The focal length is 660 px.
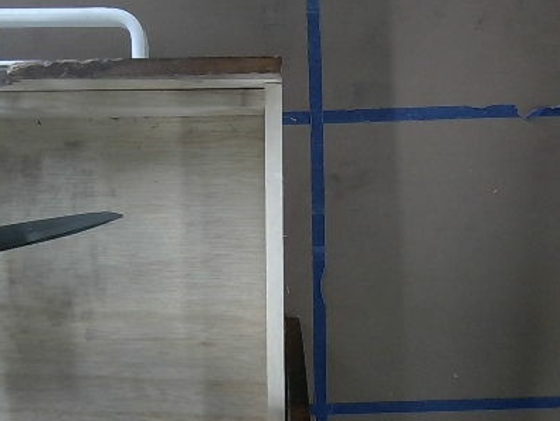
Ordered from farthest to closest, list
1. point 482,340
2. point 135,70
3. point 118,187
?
point 482,340
point 118,187
point 135,70

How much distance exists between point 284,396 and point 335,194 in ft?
0.630

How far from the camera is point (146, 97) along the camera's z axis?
358 millimetres

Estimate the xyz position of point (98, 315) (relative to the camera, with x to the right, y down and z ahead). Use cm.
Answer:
(-10.9, 6.3, 39.4)

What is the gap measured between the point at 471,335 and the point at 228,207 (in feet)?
0.823

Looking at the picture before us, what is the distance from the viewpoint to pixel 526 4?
0.487 meters

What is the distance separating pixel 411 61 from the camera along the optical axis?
1.621 feet

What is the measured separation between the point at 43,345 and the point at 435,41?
1.136ft

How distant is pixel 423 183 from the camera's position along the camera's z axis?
0.507 meters

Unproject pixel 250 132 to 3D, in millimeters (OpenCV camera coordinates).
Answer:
(-17, -46, 384)

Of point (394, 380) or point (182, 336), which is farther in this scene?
point (394, 380)

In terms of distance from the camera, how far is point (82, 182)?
0.389m

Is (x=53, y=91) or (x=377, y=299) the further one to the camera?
(x=377, y=299)

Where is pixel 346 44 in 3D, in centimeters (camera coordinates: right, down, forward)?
(5.0, -12.4, 49.3)

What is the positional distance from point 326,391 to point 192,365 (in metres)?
0.174

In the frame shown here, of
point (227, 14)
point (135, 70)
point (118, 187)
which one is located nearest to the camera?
point (135, 70)

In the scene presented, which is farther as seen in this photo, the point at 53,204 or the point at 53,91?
the point at 53,204

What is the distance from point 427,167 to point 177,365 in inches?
9.54

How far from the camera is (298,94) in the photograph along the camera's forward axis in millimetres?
499

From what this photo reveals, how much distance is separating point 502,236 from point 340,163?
140 millimetres

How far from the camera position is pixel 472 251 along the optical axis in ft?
1.688

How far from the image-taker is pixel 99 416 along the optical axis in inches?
15.86

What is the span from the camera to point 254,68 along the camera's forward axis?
332 millimetres
